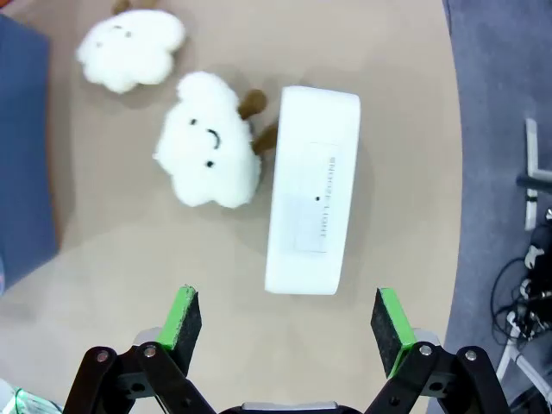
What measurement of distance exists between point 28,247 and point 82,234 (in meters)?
0.061

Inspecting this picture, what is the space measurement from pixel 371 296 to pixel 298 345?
83mm

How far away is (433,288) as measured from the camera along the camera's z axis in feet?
0.857

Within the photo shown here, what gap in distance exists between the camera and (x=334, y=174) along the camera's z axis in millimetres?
184

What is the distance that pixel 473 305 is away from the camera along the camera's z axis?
1.111 meters

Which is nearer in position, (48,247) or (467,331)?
(48,247)

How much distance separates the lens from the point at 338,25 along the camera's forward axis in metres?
0.228

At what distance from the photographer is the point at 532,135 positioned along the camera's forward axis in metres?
0.948

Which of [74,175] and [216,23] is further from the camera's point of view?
[74,175]

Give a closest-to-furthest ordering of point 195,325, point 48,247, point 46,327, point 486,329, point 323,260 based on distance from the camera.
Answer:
point 195,325 < point 323,260 < point 48,247 < point 46,327 < point 486,329

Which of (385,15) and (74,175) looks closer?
(385,15)

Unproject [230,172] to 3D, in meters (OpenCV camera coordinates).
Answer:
(-0.032, -0.028, 0.218)

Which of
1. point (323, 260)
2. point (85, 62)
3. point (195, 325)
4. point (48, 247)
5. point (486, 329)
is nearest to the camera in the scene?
point (195, 325)

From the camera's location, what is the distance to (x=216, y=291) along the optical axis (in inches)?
10.80

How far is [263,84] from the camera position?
241 mm

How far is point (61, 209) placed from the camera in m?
0.272

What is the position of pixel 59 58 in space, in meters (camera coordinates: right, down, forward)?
(-0.230, -0.163, 0.244)

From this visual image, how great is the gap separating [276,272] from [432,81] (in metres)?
0.206

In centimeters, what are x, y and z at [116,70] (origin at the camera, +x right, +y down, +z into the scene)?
(-13.0, -11.5, 21.1)

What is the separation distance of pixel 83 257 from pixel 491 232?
131.6 cm

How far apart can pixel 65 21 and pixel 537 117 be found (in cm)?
153.1

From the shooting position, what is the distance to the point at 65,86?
0.250m

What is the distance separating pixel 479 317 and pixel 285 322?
1.277 meters
